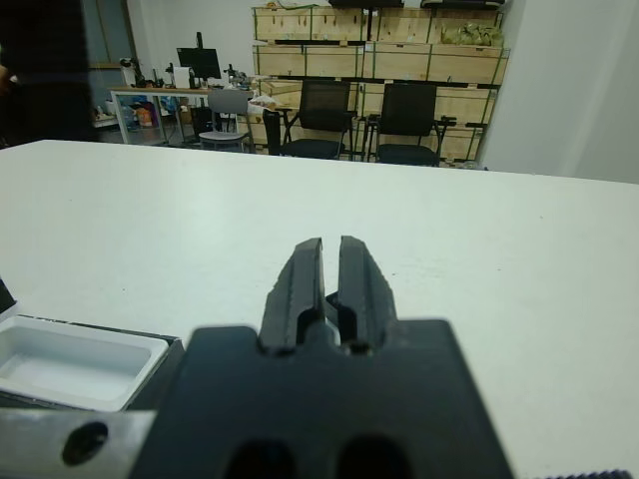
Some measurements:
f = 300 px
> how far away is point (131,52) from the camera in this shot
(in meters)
It's roughly 4.350 meters from the lens.
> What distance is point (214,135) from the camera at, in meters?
2.432 meters or so.
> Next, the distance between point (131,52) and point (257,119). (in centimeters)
The distance is about 338.4 centimeters.
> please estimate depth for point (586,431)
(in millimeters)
Estimated at 150 millimeters.
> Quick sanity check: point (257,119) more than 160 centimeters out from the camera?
Yes
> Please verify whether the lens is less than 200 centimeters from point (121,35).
No
